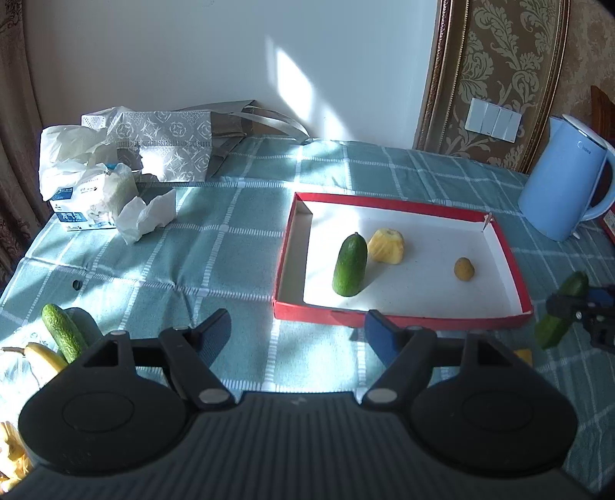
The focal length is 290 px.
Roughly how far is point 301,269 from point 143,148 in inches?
14.01

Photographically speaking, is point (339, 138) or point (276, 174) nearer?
point (276, 174)

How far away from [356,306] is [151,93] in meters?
0.786

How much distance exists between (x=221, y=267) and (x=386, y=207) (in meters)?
0.241

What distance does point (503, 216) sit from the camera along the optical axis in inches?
17.20

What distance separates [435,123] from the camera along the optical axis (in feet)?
1.955

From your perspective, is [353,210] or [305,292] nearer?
[305,292]

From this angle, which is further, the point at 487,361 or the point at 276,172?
the point at 276,172

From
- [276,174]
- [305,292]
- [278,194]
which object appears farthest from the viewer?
[276,174]

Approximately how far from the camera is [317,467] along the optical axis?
0.041 m

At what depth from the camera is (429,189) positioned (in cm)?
47.5

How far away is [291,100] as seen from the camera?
0.685m

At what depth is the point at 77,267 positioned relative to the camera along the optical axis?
326 millimetres

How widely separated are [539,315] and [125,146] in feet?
2.371

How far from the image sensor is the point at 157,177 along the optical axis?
441 mm

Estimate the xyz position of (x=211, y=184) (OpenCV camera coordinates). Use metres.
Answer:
(-0.145, -0.101, 0.460)

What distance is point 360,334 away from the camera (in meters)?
0.283

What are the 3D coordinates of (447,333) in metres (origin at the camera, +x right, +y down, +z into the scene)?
(0.168, 0.099, 0.279)

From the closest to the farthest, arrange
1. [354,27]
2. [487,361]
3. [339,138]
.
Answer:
[487,361] → [354,27] → [339,138]

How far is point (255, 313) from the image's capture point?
11.67 inches

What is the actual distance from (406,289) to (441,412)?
28.8 cm

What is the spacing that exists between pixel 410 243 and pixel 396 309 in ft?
0.370

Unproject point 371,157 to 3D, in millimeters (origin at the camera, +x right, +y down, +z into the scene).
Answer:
(145, -172, 539)
